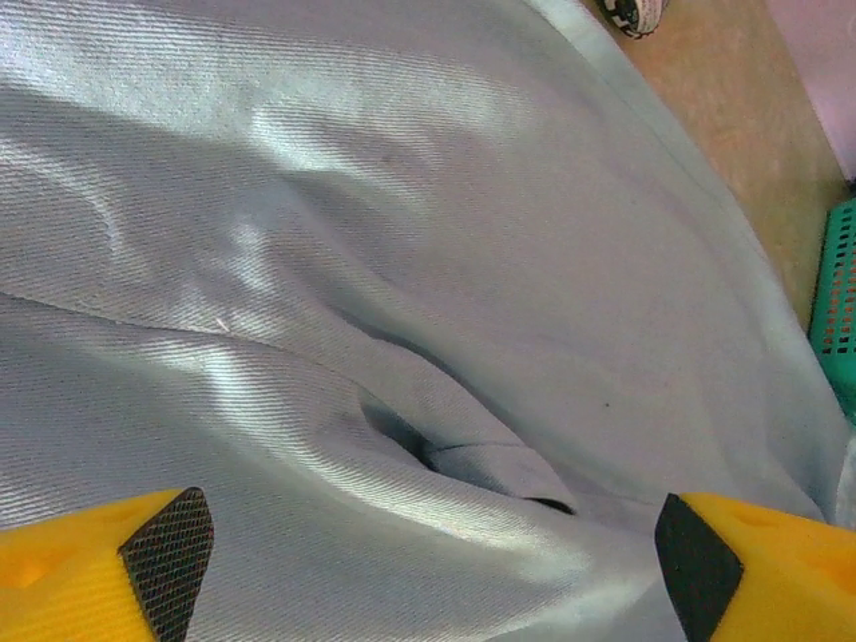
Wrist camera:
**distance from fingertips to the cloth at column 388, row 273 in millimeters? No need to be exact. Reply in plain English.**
Around 140 mm, I'd say.

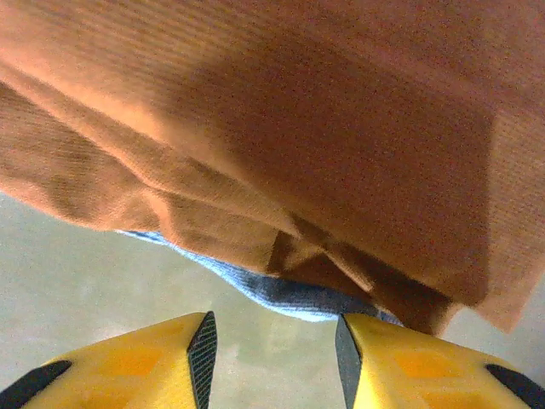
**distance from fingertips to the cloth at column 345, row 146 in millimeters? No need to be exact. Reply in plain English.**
Around 55 mm, I'd say.

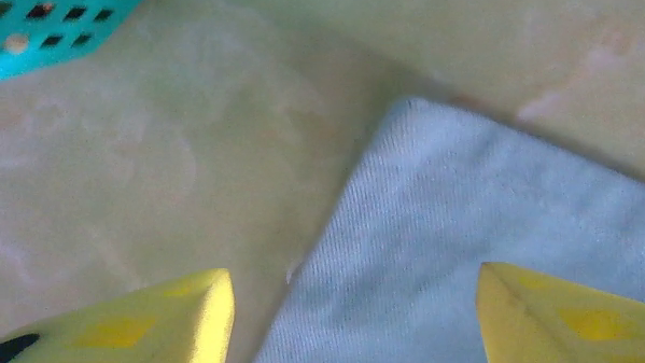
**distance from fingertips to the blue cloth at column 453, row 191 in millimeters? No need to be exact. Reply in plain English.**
Around 56 mm, I'd say.

